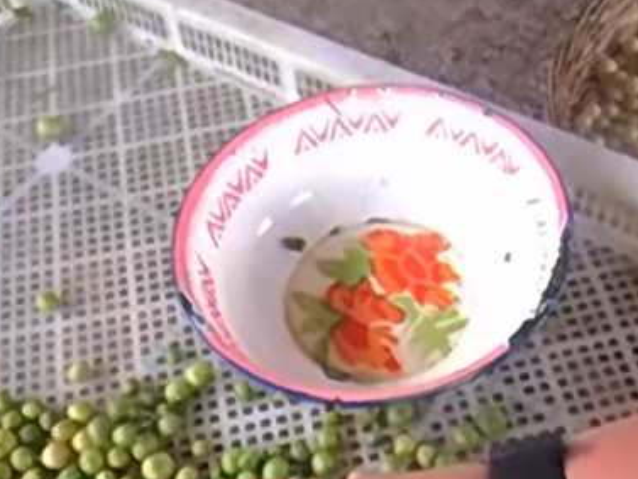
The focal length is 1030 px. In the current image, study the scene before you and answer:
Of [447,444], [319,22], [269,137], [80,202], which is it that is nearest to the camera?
[447,444]

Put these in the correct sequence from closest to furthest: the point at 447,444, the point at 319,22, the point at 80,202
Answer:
1. the point at 447,444
2. the point at 80,202
3. the point at 319,22

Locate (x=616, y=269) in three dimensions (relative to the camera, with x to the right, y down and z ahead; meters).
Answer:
(0.155, 0.016, 0.533)

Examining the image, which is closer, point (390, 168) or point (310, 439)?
point (310, 439)

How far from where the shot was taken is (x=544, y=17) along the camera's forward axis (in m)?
1.176

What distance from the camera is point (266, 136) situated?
56.1 cm

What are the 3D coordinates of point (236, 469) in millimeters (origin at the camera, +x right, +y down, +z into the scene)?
(-40, 110, 499)

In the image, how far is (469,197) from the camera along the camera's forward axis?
0.561 m

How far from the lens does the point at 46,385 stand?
0.547 m

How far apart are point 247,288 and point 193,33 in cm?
21.0

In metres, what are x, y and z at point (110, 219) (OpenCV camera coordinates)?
(-0.122, -0.012, 0.616)

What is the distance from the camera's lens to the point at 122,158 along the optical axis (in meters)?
0.642

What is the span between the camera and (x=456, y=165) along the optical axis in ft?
1.863

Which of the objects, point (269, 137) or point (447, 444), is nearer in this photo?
point (447, 444)

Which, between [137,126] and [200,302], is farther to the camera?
[137,126]

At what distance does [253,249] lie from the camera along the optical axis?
55.8 centimetres

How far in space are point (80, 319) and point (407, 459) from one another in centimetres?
20.1

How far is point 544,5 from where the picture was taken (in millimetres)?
1195

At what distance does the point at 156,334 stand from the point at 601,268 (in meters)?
0.239

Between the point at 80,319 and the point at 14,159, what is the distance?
0.438 feet

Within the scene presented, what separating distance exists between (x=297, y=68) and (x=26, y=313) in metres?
0.214

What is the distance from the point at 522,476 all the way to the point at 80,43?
521 mm

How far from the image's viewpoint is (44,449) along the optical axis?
517 millimetres
